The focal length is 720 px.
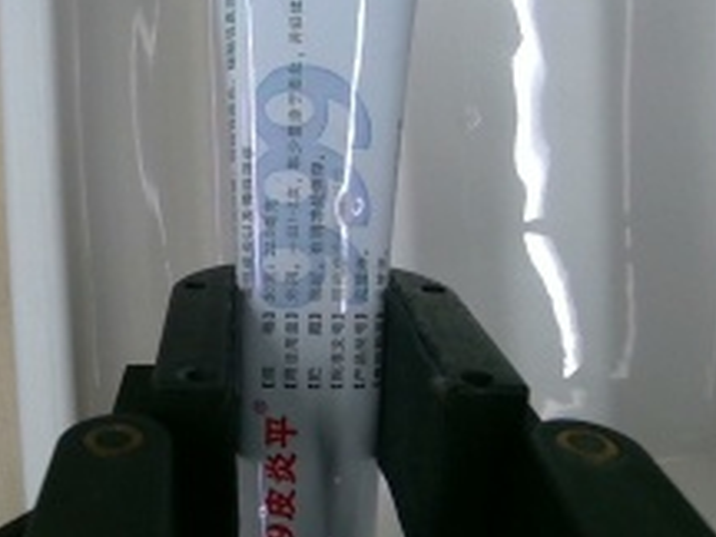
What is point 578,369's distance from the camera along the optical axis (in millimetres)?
229

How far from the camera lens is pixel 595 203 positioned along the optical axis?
22.6 cm

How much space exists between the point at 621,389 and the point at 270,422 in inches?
6.50

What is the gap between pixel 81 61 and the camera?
0.675 ft

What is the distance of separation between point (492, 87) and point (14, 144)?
14.3cm

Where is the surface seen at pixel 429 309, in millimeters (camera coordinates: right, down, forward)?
(8, 5, 94)

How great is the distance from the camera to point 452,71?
218 mm

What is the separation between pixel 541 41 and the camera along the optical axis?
221 millimetres

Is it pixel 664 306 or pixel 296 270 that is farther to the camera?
pixel 664 306

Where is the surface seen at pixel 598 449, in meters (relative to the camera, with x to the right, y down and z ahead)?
(0.023, 0.017, 0.074)

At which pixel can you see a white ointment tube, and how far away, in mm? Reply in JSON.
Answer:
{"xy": [303, 124], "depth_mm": 88}

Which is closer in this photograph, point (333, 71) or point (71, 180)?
point (333, 71)

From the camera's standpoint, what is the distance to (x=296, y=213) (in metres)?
0.090

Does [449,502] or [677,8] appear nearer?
[449,502]

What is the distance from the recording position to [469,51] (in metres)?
0.219

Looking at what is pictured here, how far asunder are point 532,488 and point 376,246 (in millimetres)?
35

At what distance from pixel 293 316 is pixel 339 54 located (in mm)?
32

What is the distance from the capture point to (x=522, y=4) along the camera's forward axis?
220mm
